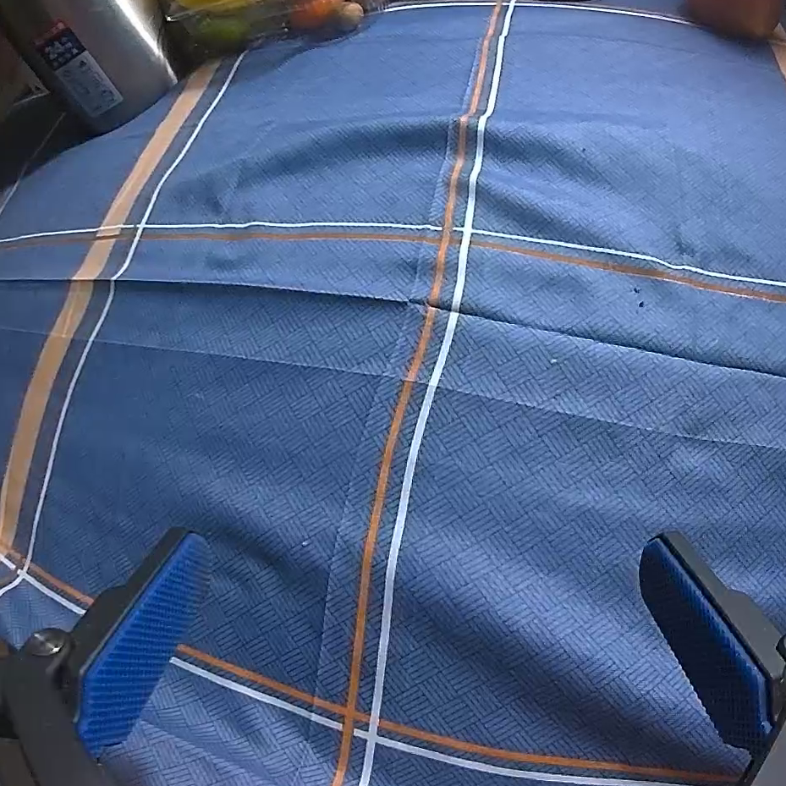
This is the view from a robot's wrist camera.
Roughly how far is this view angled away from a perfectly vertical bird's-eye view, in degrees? 24
